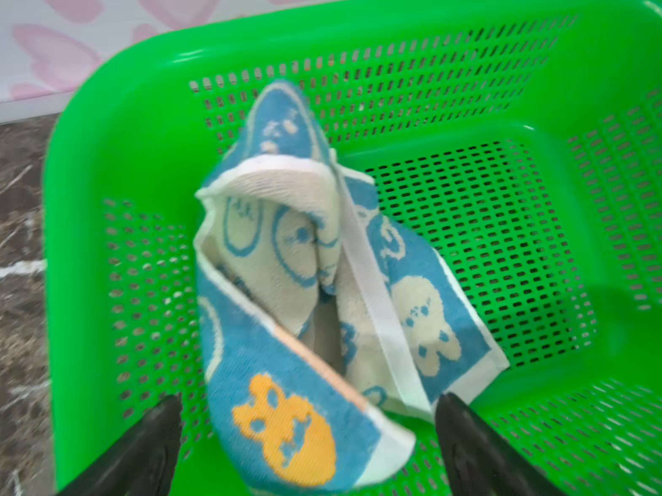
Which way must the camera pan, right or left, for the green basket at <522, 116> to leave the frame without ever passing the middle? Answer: left
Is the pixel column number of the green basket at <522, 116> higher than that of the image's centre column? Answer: yes
